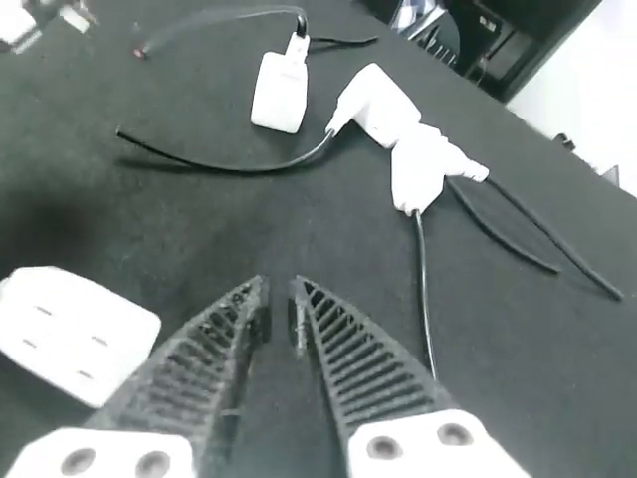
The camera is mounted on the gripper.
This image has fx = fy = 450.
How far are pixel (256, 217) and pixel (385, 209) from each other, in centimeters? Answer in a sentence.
The 3D distance between pixel (256, 217) and pixel (385, 209) comes to 8.2 centimeters.

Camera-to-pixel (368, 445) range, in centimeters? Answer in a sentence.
The depth at pixel (368, 445) is 7.7 centimeters.

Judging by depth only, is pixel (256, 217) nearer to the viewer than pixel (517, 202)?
yes

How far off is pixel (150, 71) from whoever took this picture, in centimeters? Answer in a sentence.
Along the camera's viewing axis, pixel (150, 71) is 26.4 centimeters out.

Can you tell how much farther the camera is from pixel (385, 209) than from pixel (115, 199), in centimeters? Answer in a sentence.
The camera's distance to pixel (385, 209) is greater than its distance to pixel (115, 199) by 6.1 centimeters.

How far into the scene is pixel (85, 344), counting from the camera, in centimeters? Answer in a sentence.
Seen from the camera, pixel (85, 344) lies at a depth of 15.6 centimeters.

